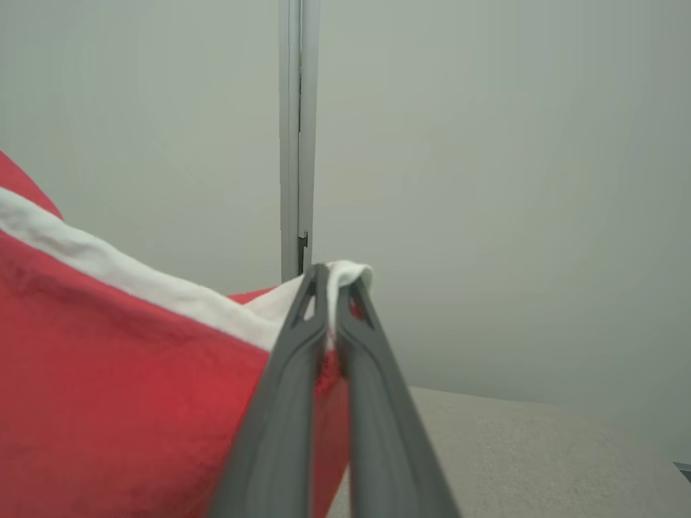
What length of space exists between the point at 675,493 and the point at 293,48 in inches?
31.95

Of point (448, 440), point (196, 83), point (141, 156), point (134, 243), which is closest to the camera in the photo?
point (448, 440)

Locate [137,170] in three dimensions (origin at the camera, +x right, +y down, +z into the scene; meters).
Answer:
(-0.436, -0.185, 0.721)

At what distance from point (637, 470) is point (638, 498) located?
0.05 m

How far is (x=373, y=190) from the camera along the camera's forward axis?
26.32 inches

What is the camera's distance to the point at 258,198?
707mm

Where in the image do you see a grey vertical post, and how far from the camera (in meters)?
(292,143), 0.661 meters

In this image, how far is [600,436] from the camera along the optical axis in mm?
452

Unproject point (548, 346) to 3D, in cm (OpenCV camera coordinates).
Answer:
(41.0, 17.6, 71.8)

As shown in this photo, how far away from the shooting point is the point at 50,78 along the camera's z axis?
675 millimetres

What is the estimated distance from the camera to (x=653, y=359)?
69.0 cm

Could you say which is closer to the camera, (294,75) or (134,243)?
(294,75)

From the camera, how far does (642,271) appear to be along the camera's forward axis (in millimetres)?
637

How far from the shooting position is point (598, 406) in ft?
2.43

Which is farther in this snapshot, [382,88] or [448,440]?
[382,88]

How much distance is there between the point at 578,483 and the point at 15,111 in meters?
1.17

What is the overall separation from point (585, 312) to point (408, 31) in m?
0.61

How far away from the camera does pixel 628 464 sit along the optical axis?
41.2cm
